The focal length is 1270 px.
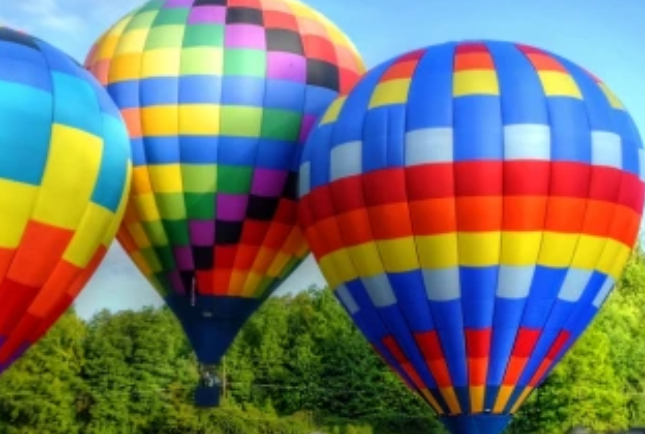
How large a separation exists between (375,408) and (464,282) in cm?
4821

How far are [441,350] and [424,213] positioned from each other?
2.79 m

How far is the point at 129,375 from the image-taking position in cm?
7056

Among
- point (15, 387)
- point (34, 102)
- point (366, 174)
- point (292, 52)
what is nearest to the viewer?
point (34, 102)

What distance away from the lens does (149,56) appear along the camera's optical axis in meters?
30.1

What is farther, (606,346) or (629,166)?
(606,346)

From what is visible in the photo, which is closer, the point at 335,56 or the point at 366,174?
the point at 366,174

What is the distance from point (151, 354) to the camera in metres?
72.1

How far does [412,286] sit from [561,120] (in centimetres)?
419

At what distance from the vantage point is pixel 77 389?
69.7 metres

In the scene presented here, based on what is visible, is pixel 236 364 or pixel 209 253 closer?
pixel 209 253

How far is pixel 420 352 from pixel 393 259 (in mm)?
2050

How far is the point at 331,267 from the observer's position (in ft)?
89.2

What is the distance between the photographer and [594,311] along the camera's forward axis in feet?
89.4

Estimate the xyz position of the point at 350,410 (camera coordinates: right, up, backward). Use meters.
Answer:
(1.57, -10.95, -72.40)

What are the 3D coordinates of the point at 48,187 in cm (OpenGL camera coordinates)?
(-473, 54, -2172)

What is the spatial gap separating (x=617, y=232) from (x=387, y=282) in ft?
15.3

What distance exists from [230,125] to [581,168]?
844 cm

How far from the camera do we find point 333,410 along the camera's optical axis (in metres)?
72.9

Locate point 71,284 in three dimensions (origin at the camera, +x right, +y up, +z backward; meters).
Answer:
(-4.66, -1.24, -23.32)

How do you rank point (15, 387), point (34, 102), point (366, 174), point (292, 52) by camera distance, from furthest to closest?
point (15, 387) > point (292, 52) > point (366, 174) > point (34, 102)

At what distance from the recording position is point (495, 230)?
80.6ft

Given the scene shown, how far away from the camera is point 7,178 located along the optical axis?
69.3 ft
